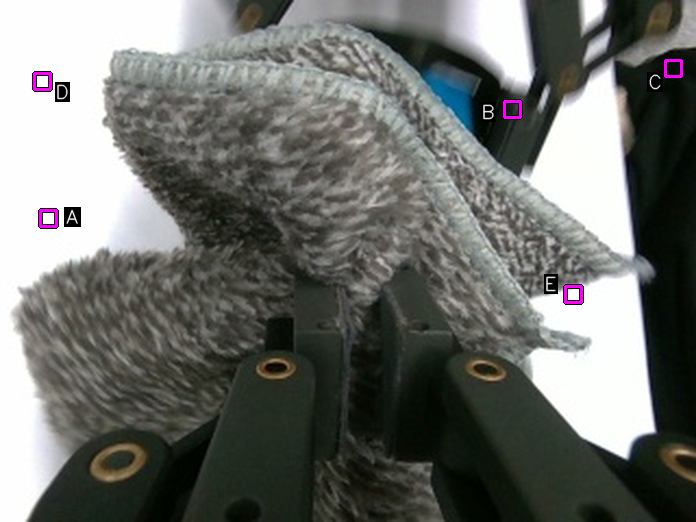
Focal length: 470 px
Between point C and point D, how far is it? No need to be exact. 372 mm.
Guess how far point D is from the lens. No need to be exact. 163 mm.
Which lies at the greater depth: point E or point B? Point E.
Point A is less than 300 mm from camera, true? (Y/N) Y.
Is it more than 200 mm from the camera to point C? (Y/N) Y.
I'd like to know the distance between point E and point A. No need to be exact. 188 mm.
